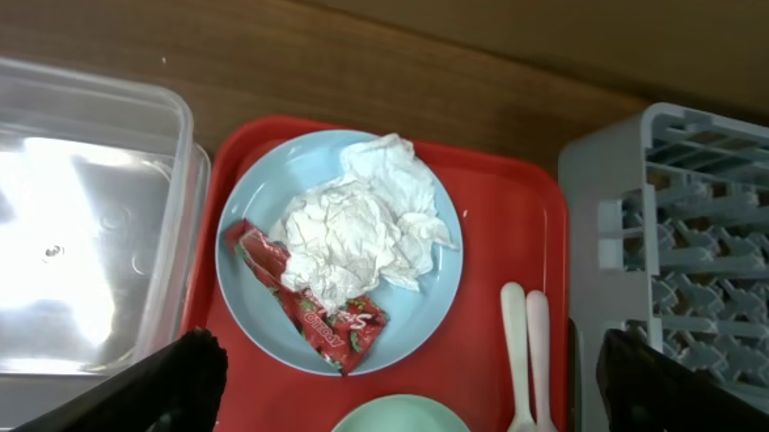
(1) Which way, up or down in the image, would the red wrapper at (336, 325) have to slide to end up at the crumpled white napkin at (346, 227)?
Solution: up
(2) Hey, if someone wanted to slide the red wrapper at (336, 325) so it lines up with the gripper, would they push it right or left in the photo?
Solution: right
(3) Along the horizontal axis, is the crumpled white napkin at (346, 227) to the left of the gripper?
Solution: yes
